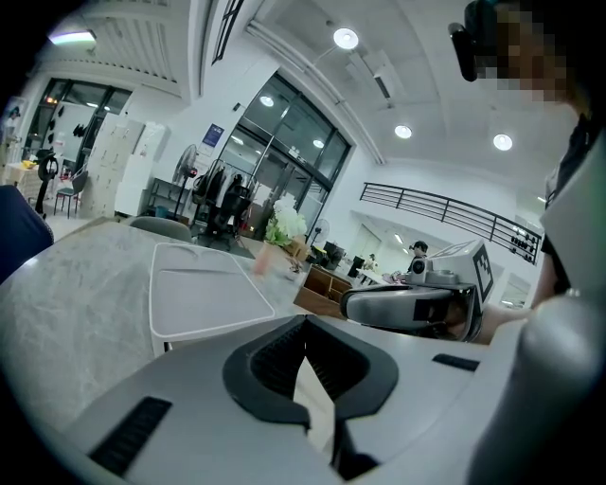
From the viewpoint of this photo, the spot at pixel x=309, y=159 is three hundred ninety-seven centimetres away.
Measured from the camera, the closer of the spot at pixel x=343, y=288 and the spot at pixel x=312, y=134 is the spot at pixel x=343, y=288.
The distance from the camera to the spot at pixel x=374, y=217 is four hundred forty-six centimetres.
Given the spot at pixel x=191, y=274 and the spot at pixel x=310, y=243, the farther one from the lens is the spot at pixel x=310, y=243.
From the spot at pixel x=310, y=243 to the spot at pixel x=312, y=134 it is three hundred fifty-one centimetres.
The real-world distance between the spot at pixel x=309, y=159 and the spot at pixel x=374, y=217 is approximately two hundred eighty-two centimetres.
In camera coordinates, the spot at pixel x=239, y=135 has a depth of two hundred seventy centimetres.
